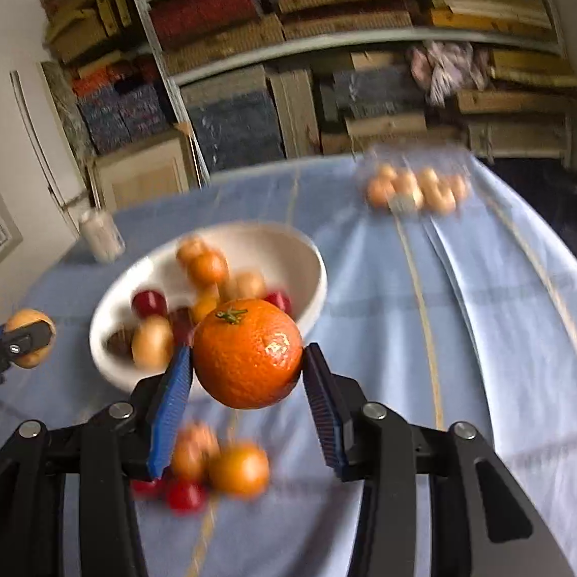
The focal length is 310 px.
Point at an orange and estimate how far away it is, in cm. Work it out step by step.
Position in the image: (246, 348)
Opposite edges: (192, 354), (301, 354)
Size in the image = 301 - 192 = 109 px
Physical size ~ 4.1 cm
Depth = focal length * physical size / size in the image = 310 * 4.1 / 109 = 11.7 cm
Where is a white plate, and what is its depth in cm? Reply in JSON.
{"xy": [286, 257], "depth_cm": 35.1}
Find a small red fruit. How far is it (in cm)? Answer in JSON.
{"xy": [184, 495], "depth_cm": 16.3}
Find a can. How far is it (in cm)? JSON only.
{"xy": [97, 227], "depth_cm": 48.8}
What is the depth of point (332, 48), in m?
1.036
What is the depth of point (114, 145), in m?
1.507
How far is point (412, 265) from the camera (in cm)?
30.2
